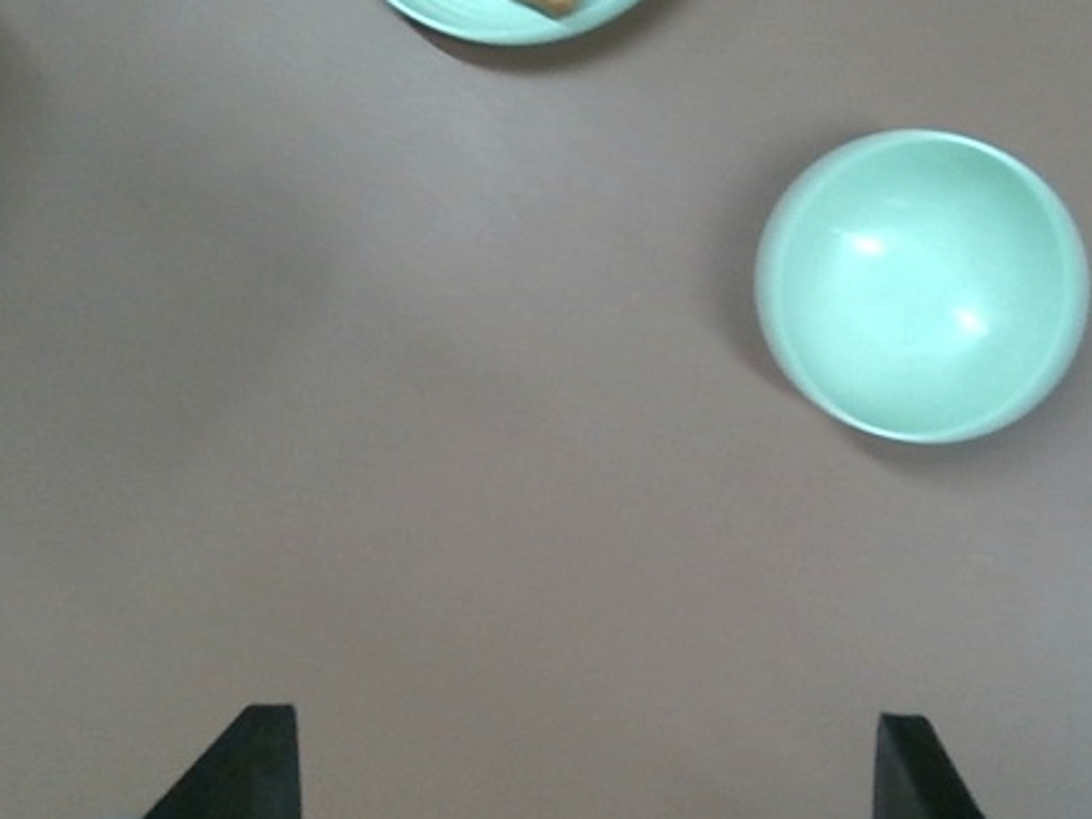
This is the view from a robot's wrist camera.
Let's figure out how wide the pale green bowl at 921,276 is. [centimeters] 13.9 cm
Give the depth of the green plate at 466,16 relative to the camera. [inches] 19.4 in
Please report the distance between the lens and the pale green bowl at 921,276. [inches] 18.4 in
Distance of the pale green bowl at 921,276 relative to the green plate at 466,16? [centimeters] 26.1 cm
